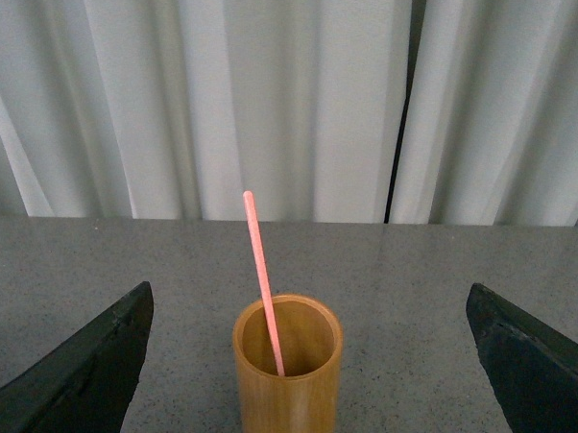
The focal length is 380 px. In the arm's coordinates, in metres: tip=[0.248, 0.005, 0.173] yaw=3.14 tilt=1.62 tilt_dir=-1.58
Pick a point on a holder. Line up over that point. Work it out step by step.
Holder: at (286, 399)
Spot straight below the gripper: below the image
Error right in the image ~ -0.001 m
Error up in the image ~ 0.091 m
Image right, in the arm's axes = (cos(yaw), sin(yaw)) = (cos(3.14), sin(3.14)) = (-1.000, 0.002)
Image up, in the arm's axes = (-sin(yaw), cos(yaw)) = (-0.002, -1.000)
Move = error right * image right + error up * image up = -0.001 * (-1.000, 0.002) + 0.091 * (-0.002, -1.000) = (0.001, -0.091) m
New position = tip + move = (0.248, 0.005) + (0.001, -0.091) = (0.249, -0.086) m
Distance to move = sqrt(0.001**2 + (-0.091)**2) = 0.091 m
Lined up to begin with (within 0.02 m)? 0.091 >= 0.02, so no
